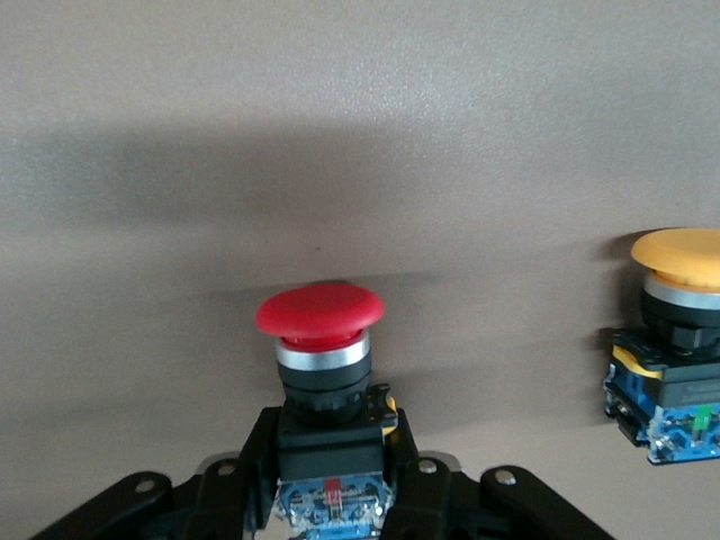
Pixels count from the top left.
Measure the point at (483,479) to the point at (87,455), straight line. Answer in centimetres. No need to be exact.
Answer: 14
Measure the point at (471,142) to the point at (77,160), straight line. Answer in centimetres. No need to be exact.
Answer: 12
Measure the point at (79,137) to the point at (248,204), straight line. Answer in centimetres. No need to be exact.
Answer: 5
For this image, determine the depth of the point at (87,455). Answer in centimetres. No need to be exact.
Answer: 16
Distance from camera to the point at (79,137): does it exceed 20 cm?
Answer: No.
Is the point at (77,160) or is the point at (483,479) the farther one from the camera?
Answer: point at (77,160)
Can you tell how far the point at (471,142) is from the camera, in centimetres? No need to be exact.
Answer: 14
